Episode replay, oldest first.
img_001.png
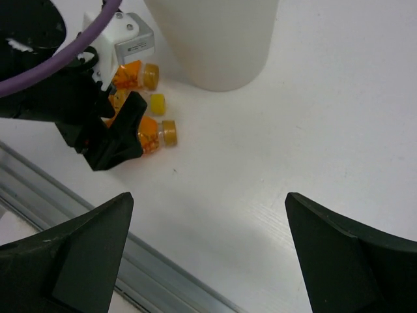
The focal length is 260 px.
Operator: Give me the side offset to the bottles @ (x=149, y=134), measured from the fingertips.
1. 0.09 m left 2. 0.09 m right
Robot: 1
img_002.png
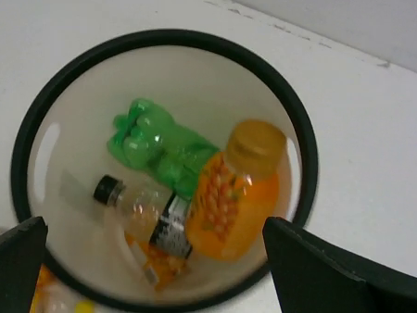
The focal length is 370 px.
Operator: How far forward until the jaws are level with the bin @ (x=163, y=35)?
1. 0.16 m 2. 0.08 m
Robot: 1
